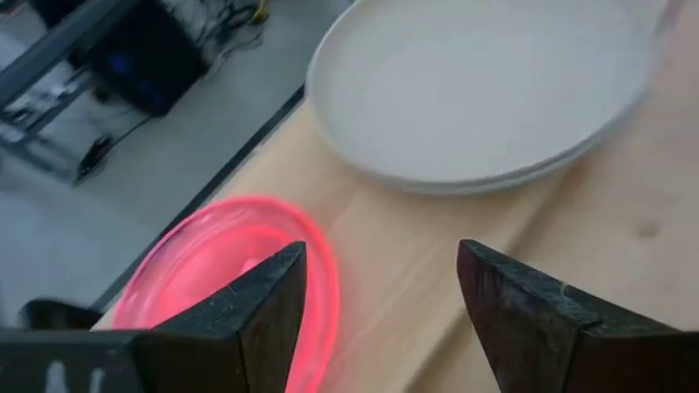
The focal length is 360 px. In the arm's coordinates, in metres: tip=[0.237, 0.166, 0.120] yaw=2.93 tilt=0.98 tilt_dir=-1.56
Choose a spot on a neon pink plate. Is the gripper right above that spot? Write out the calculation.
Neon pink plate: at (244, 228)
Spot straight below the gripper: (425, 326)
Offset right in the image ~ -0.113 m
Offset up in the image ~ 0.072 m
Image right, in the arm's axes = (cos(yaw), sin(yaw)) = (cos(2.93), sin(2.93)) = (-0.978, 0.210)
Image up, in the arm's axes = (-sin(yaw), cos(yaw)) = (-0.210, -0.978)
Move = offset right * image right + offset up * image up = -0.113 * (-0.978, 0.210) + 0.072 * (-0.210, -0.978) = (0.095, -0.094) m
Goal = tip + move = (0.237, 0.166) + (0.095, -0.094) = (0.332, 0.072) m
Length of the move = sqrt(0.095**2 + (-0.094)**2) = 0.134 m
Lined up (within 0.02 m)? 0.134 >= 0.02, so no
